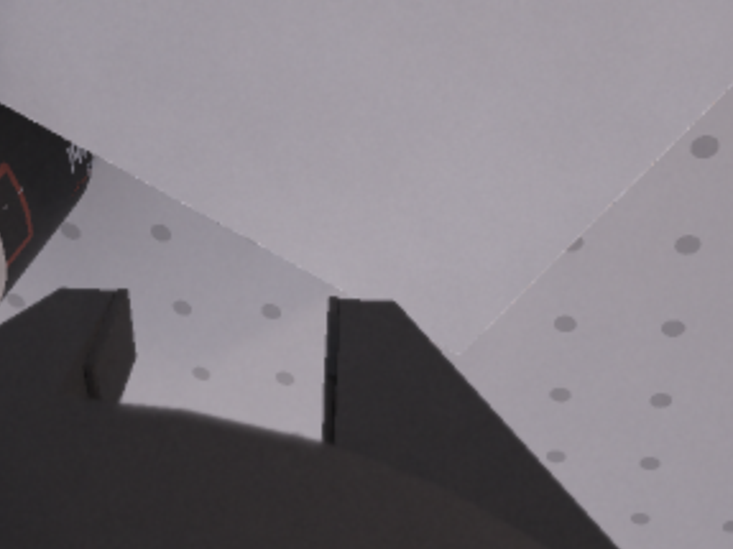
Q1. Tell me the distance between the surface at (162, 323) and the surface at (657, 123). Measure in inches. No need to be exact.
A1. 7

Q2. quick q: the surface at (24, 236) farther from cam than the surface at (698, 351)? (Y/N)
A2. N

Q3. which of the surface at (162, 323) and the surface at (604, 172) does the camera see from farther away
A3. surface at (162, 323)

